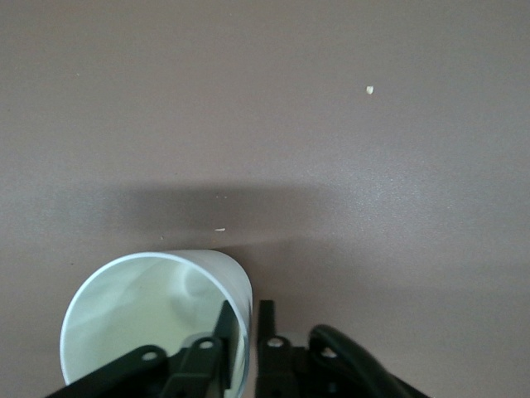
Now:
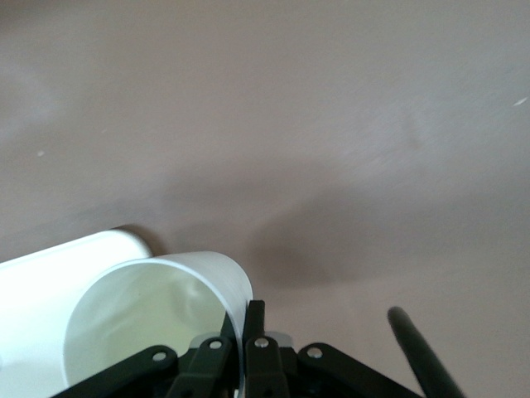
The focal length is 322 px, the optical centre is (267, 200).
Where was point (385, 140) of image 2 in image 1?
[79, 230]
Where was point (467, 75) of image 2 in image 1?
[174, 185]
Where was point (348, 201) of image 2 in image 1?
[25, 286]
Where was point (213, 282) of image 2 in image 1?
moved
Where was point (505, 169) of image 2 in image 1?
[190, 300]
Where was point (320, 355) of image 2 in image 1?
on the gripper
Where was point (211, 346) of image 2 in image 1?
on the gripper
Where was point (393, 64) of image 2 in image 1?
[106, 151]
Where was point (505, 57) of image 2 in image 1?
[214, 179]
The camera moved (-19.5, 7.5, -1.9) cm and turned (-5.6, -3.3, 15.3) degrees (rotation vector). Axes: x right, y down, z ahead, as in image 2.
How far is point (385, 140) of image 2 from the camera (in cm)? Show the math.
Same point in image 1: (79, 230)
Lens distortion: small
Corrected for the turn = (79, 230) rotated by (5.6, 3.3, -15.3) degrees = (115, 242)
Disparity in x = 115 - 385 = -270 px
Pixels from centre = 115 - 267 = -152 px
Depth = (focal length × move right - pixels from centre × move ahead) / disparity = (322 × (-19.5) - (-152) × (-1.9)) / (-270) = (-6279 - 288.8) / (-270) = -6567.8 / (-270) = 24.3 cm
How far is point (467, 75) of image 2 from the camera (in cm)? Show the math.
Same point in image 1: (174, 185)
Lens distortion: small
Corrected for the turn = (174, 185) rotated by (5.6, 3.3, -15.3) degrees = (188, 177)
Disparity in x = 188 - 467 = -279 px
Pixels from centre = 188 - 267 = -79 px
Depth = (focal length × move right - pixels from centre × move ahead) / disparity = (322 × (-19.5) - (-79) × (-1.9)) / (-279) = (-6279 - 150.1) / (-279) = -6429.1 / (-279) = 23.0 cm
